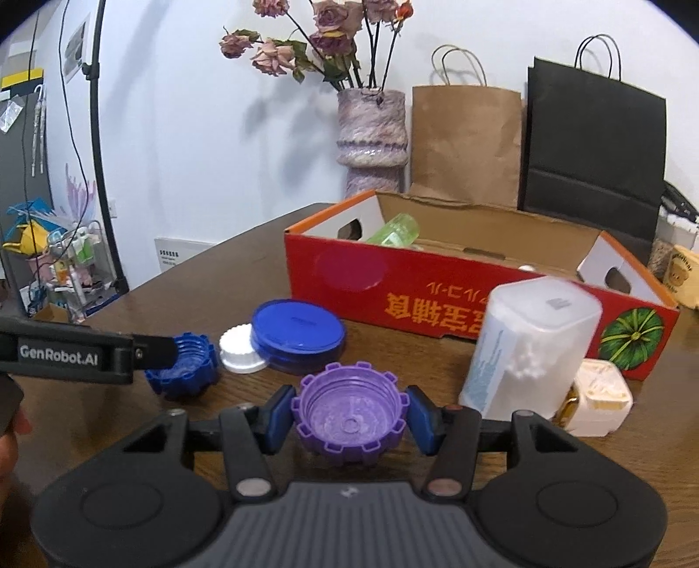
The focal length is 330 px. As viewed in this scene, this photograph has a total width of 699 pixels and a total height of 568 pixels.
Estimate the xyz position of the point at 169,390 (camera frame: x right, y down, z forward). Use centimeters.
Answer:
(-11.4, 4.7, 17.8)

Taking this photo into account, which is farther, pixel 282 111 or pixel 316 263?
pixel 282 111

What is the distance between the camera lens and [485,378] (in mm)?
144

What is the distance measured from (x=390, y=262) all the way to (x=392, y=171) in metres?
0.399

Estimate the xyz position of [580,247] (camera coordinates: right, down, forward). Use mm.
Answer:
(304, -90, 346)

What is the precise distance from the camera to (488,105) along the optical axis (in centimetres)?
43.4

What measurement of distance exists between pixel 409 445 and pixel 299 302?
135mm

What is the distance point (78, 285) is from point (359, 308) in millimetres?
1617

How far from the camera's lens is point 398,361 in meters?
0.224

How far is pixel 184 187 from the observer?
0.894m

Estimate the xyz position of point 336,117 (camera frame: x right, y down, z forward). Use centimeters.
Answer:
(-3.3, -43.1, 61.3)

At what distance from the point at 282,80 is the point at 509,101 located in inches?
20.19

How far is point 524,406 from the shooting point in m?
0.139

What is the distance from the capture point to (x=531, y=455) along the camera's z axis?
0.205ft

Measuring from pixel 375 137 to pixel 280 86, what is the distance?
0.345 metres

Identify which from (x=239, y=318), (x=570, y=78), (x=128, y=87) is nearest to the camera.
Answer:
(x=239, y=318)

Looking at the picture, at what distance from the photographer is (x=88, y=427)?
6.16 inches

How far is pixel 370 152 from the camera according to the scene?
1.662 ft

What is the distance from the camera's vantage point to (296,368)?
207mm

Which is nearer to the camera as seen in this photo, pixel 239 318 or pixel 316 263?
pixel 316 263

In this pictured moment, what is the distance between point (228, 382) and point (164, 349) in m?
0.063

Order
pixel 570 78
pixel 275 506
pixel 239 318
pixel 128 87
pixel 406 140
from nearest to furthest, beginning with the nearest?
pixel 275 506 → pixel 239 318 → pixel 570 78 → pixel 406 140 → pixel 128 87

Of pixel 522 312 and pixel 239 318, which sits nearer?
pixel 522 312
